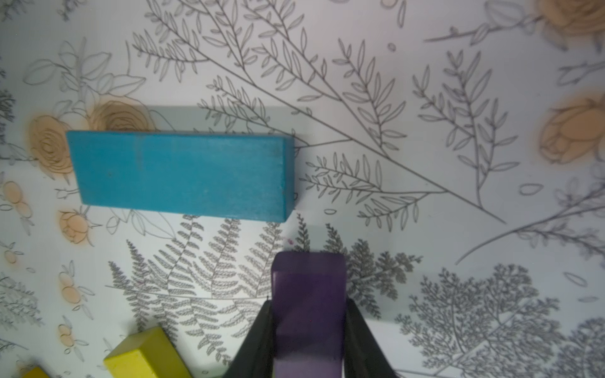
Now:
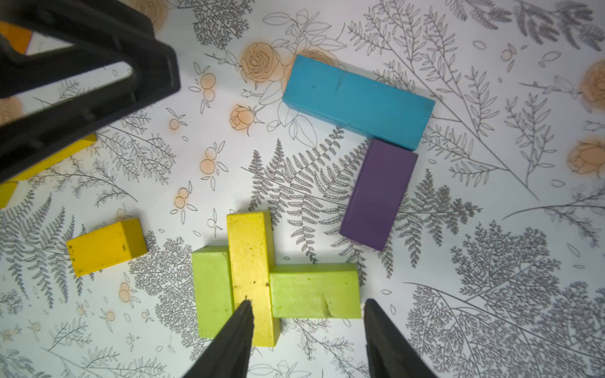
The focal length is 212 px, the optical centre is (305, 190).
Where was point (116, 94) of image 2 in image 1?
moved
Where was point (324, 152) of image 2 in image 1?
[188, 240]
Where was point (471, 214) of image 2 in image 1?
[409, 269]
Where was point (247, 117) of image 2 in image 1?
[79, 223]
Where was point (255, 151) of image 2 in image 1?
[110, 263]
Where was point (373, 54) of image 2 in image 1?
[186, 77]
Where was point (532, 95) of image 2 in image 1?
[452, 54]
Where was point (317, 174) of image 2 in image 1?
[193, 270]
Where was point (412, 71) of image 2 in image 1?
[251, 83]
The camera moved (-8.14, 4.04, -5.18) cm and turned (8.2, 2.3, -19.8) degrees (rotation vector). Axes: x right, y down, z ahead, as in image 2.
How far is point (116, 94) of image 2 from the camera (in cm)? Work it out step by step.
Same point in image 1: it moved, so can't triangulate
Estimated depth ≈ 7.4 cm
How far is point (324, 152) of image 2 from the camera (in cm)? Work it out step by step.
Same point in image 1: (188, 240)
Lens distortion: small
Corrected for the turn = (188, 240) rotated by (-8.2, -2.3, 19.8) degrees = (157, 227)
Shift in x = 157 - 324 = -167 px
Pixels from centre = 157 - 305 = -148 px
Depth = (focal length * move right - pixels from centre * move ahead) / shift = (212 * (-8.14) - (-148) * (-5.18)) / (-167) = (-1725.68 - 766.64) / (-167) = -2492.32 / (-167) = 14.9 cm
